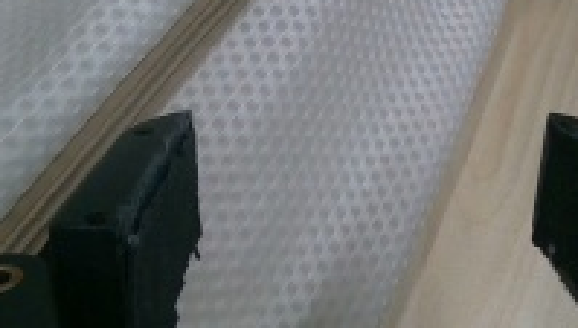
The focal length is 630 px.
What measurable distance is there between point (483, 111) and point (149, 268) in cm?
13.5

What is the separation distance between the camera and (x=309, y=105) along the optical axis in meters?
0.16

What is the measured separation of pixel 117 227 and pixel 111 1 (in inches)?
2.38

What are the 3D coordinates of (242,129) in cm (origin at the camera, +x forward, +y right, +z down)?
(14.4, -1.0, -0.8)

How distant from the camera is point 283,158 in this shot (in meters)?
0.15

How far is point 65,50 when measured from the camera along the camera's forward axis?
4.25 inches

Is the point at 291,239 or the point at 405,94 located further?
the point at 405,94

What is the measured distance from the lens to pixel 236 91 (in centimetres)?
14.3

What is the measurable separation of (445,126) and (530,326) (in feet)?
0.18

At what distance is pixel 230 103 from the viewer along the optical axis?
5.58 inches

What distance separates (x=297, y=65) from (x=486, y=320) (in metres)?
0.08

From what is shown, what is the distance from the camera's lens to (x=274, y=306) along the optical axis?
0.443 ft

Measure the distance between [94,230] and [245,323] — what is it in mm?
66

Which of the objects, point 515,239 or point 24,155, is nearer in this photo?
point 24,155

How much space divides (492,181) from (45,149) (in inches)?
4.78

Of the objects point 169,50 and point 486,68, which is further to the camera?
point 486,68

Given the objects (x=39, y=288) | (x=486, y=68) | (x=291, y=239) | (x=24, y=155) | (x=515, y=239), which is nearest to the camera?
(x=39, y=288)

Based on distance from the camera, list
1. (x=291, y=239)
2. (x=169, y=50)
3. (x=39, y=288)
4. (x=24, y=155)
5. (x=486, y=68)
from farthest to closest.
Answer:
(x=486, y=68)
(x=291, y=239)
(x=169, y=50)
(x=24, y=155)
(x=39, y=288)

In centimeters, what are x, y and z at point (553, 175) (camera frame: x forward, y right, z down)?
(9.7, 4.1, 0.2)

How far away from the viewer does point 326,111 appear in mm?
163

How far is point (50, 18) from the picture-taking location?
0.13 meters

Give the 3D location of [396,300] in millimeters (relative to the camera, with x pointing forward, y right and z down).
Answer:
(154, 26, 33)

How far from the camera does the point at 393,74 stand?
174mm
